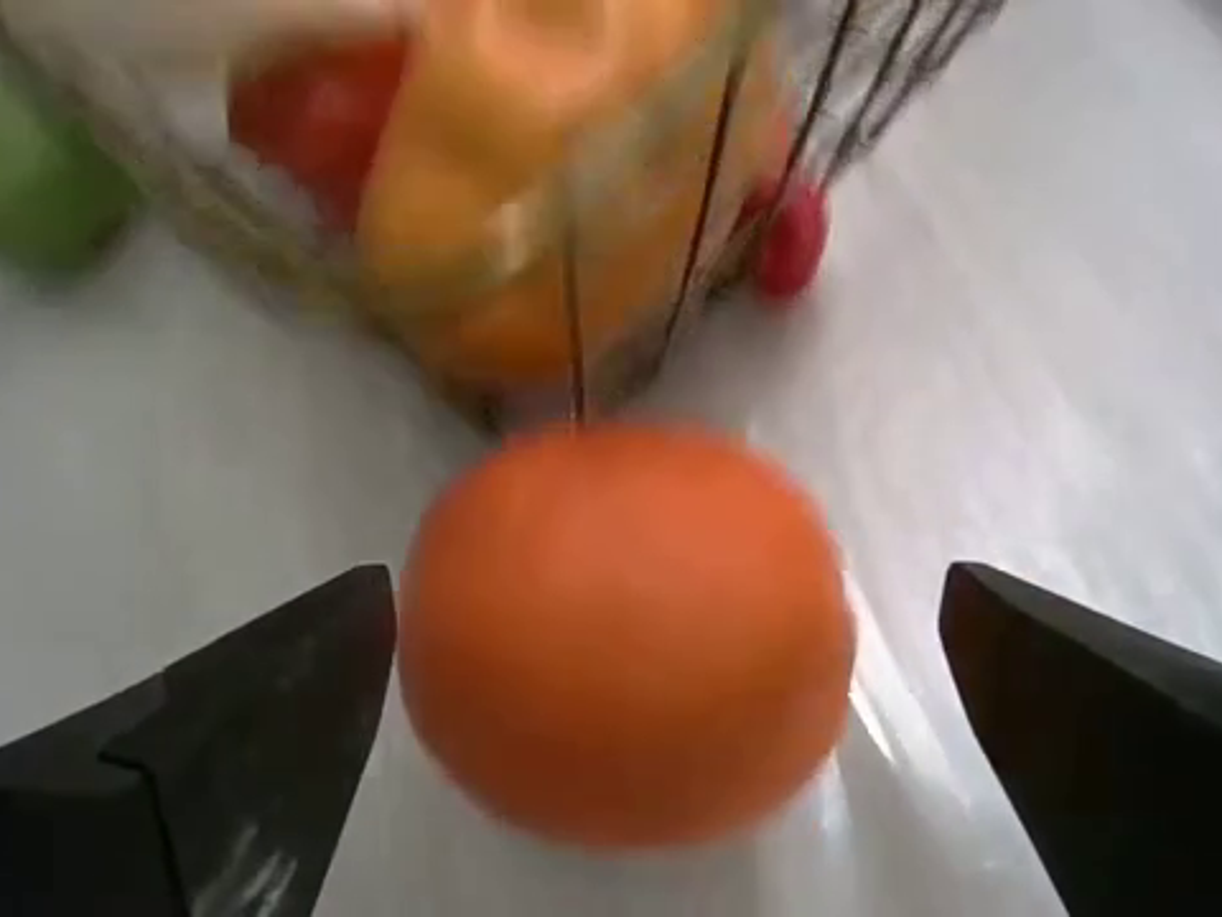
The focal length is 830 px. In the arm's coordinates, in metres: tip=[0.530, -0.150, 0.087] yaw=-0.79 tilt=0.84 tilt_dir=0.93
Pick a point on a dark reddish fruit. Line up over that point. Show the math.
Dark reddish fruit: pixel (309, 103)
Where the gripper would land: (702, 715)
Gap right in the picture ≈ -0.069 m
Gap up in the picture ≈ 0.106 m
Picture right, in the arm's axes = (cos(yaw), sin(yaw)) = (cos(-0.79), sin(-0.79)) = (0.704, -0.710)
Picture up, in the arm's axes = (-sin(yaw), cos(yaw)) = (0.710, 0.704)
Move = gap right × picture right + gap up × picture up = -0.069 × (0.704, -0.710) + 0.106 × (0.710, 0.704) = (0.027, 0.124) m
Goal = tip + move = (0.530, -0.150) + (0.027, 0.124) = (0.557, -0.026) m
Length of the move = √(0.027² + 0.124²) = 0.127 m
Lined up before moving (within 0.02 m)? 0.127 ≥ 0.02, so no
